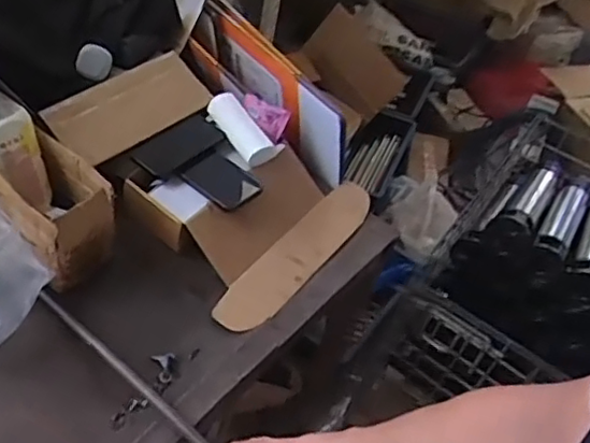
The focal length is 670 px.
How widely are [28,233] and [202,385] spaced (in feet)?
1.01

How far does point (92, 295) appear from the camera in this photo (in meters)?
0.90

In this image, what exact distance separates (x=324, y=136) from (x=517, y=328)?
1.845 ft

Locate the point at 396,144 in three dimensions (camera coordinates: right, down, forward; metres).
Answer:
(0.342, -0.268, 2.392)

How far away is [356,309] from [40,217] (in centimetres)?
113.2

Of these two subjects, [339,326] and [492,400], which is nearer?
[492,400]

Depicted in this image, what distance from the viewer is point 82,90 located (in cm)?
103.0

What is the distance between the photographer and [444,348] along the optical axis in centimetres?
120.2

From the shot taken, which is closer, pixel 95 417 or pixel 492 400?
pixel 492 400

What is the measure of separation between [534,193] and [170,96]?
0.85 m

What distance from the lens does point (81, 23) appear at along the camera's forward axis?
1087mm

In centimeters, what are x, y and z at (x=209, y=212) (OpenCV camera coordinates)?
(-12.8, -1.4, 98.0)

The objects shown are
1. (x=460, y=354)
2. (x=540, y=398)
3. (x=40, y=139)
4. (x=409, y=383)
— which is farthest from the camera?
(x=409, y=383)

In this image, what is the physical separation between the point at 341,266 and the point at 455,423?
1.654 ft

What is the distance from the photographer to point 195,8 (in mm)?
1179

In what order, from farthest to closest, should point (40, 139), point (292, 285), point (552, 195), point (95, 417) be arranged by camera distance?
1. point (552, 195)
2. point (292, 285)
3. point (40, 139)
4. point (95, 417)

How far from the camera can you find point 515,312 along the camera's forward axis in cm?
133.9

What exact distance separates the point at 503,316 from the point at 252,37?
2.326 feet

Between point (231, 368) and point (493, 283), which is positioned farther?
point (493, 283)

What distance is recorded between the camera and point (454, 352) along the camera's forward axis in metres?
1.19

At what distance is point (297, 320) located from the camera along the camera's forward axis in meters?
0.98

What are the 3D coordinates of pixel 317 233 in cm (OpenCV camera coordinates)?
(3.3, 1.9, 107.3)

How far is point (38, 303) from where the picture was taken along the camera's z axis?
886 mm
